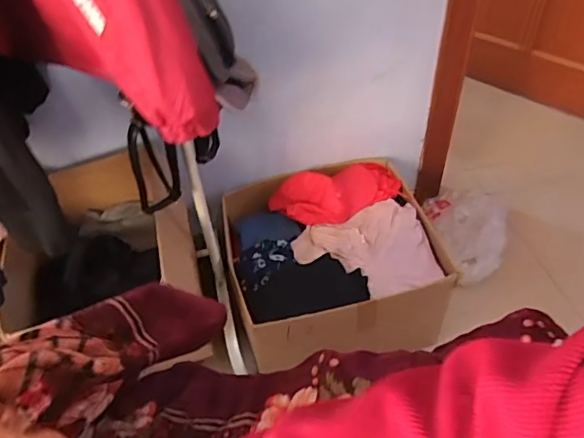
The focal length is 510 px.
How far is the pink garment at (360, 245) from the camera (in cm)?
122.4
